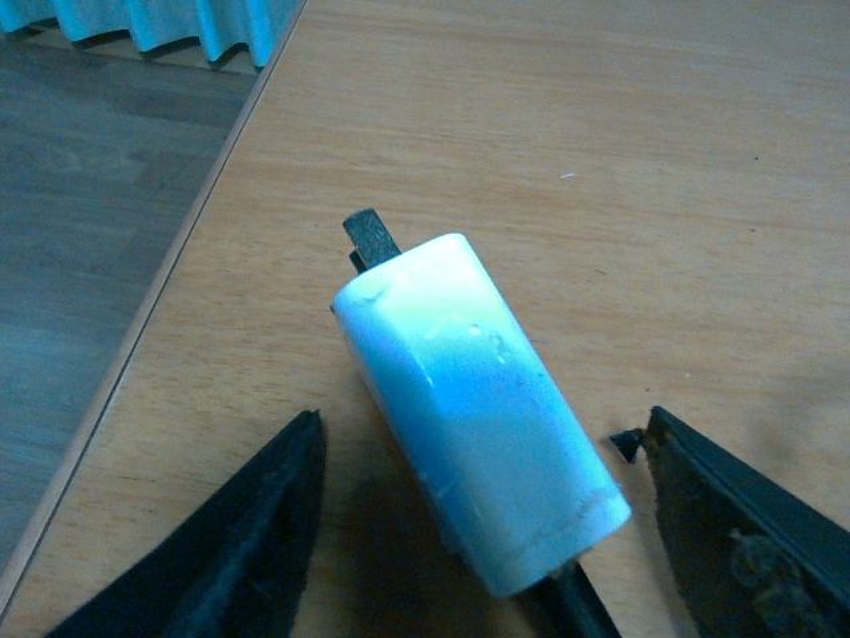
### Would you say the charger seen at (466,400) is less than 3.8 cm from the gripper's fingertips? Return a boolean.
true

